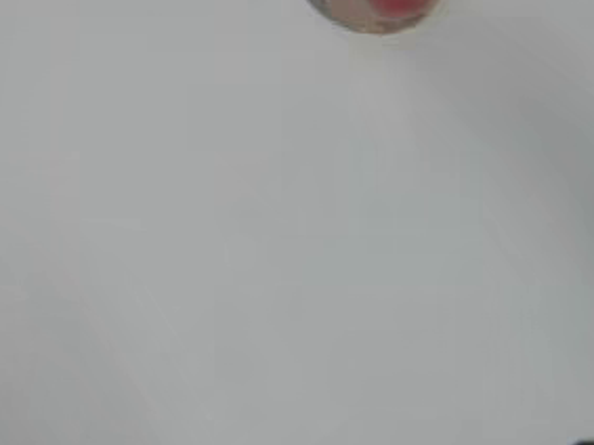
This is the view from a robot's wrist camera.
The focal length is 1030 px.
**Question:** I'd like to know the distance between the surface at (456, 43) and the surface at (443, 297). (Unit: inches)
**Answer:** 5.5 in

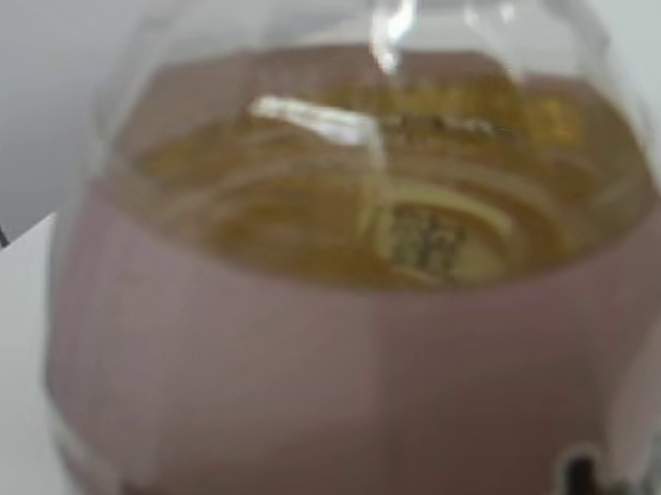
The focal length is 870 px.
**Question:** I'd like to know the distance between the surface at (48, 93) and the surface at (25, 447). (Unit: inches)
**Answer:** 11.8 in

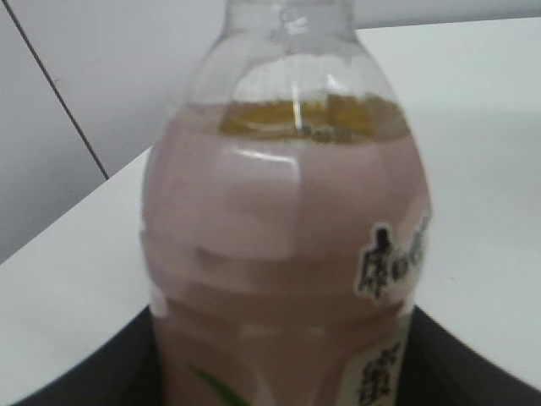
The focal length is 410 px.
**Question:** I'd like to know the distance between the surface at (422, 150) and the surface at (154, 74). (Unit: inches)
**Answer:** 15.0 in

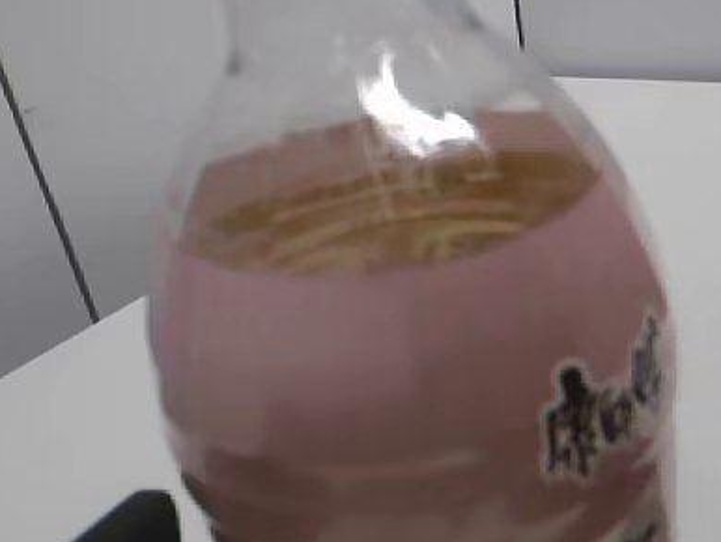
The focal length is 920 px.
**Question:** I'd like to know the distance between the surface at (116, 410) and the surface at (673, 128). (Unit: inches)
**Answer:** 14.3 in

